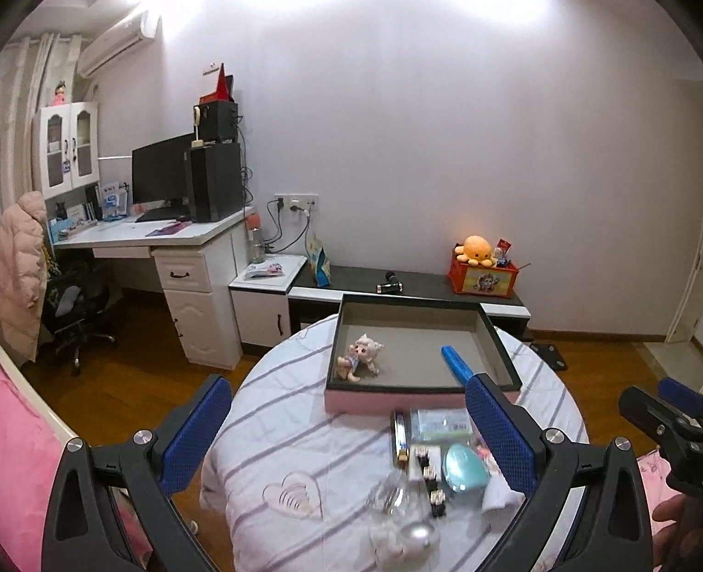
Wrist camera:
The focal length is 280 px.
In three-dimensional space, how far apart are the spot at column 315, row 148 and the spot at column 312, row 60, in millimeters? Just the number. 501
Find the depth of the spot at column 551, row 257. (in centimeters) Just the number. 140.1
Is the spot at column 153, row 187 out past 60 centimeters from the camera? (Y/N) Y
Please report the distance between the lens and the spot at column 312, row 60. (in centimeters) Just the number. 108.7
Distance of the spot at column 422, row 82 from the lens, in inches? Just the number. 43.2
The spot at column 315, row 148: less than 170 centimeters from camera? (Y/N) Y
